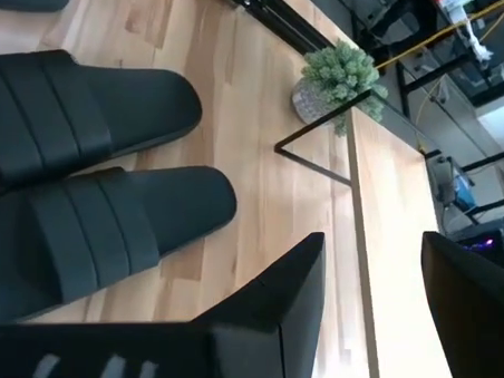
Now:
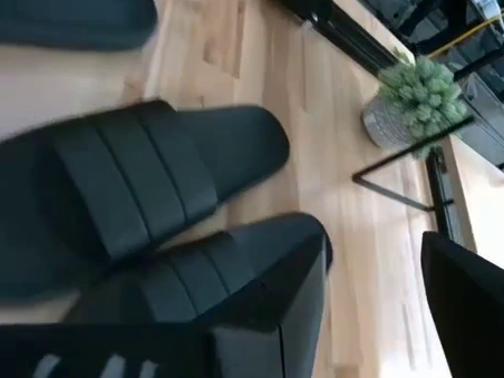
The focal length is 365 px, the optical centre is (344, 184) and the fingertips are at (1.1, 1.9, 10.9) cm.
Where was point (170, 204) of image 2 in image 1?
[64, 137]
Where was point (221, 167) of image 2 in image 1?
[123, 118]
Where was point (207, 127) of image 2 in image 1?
[112, 82]
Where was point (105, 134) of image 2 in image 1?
[5, 74]
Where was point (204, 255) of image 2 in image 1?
[96, 184]
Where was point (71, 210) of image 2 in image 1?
out of view
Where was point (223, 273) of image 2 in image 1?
[113, 201]
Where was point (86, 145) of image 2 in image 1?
out of view
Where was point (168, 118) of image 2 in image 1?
[69, 68]
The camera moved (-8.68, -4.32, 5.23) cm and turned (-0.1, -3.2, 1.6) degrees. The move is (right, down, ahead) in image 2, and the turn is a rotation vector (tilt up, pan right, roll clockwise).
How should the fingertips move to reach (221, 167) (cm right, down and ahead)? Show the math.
In image 1: (123, 118)
Lens distortion: small
Without the rotation = (123, 118) rotated by (0.1, 3.2, -1.6) degrees = (148, 125)
Parallax in x = 148 − 221 = -73 px
Pixels from centre = 148 − 344 = -196 px
Depth = (focal length × move right − pixels from centre × move ahead) ÷ parallax = (365 × (-8.68) − (-196) × 5.23) ÷ (-73) = (-3168.2 − (-1025.08)) ÷ (-73) = -2143.12 ÷ (-73) = 29.4 cm
Right of the camera = (x − centre x) × depth ÷ focal length = (221 − 344) × 29.4 ÷ 365 = -9.9 cm
Down from the camera = (y − centre y) × depth ÷ focal length = (167 − 184) × 29.4 ÷ 365 = -1.4 cm
Offset = (right, down, depth) − fingertips = (-9.9, -1.4, 29.4) − (1.1, 1.9, 10.9) = (-11.0, -3.3, 18.5) cm
Is that point where the fingertips would close? no
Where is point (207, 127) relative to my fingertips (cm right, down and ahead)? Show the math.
In image 1: (112, 82)
Lens distortion: small
Without the rotation = (112, 82) rotated by (0.1, 3.2, -1.6) degrees = (137, 91)
Parallax in x = 137 − 207 = -70 px
Pixels from centre = 137 − 344 = -207 px
Depth = (focal length × move right − pixels from centre × move ahead) ÷ parallax = (365 × (-8.68) − (-207) × 5.23) ÷ (-70) = (-3168.2 − (-1082.61)) ÷ (-70) = -2085.59 ÷ (-70) = 29.8 cm
Right of the camera = (x − centre x) × depth ÷ focal length = (207 − 344) × 29.8 ÷ 365 = -11.2 cm
Down from the camera = (y − centre y) × depth ÷ focal length = (127 − 184) × 29.8 ÷ 365 = -4.7 cm
Offset = (right, down, depth) − fingertips = (-11.2, -4.7, 29.8) − (1.1, 1.9, 10.9) = (-12.3, -6.6, 18.9) cm
Is that point where the fingertips would close? no
